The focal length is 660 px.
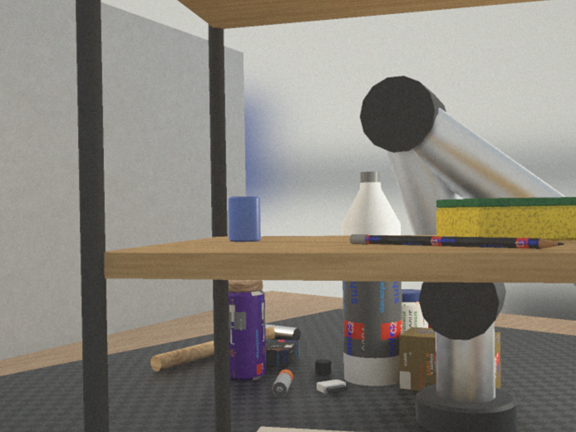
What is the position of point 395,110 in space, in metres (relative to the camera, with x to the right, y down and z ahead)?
(0.123, -0.122, 0.754)

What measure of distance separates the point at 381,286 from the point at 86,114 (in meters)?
0.628

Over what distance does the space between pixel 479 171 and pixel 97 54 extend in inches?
17.67

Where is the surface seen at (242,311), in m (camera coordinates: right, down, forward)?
(-0.068, 0.143, 0.979)

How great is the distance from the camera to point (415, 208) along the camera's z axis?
0.767 m

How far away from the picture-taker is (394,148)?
755 mm

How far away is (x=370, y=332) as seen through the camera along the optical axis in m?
0.949

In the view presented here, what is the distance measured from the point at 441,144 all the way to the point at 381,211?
23.8 centimetres

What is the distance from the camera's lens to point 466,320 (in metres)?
0.727

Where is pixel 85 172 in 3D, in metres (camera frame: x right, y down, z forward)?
(-0.124, -0.027, 0.401)

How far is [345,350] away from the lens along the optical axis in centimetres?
98.2

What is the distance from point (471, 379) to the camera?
0.742 meters

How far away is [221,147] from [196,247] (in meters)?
0.204

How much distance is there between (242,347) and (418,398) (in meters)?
0.303

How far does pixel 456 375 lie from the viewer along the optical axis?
74.6 centimetres

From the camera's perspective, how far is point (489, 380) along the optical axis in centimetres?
74.9

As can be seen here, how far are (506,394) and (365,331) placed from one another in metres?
0.232

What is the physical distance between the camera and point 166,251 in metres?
0.413
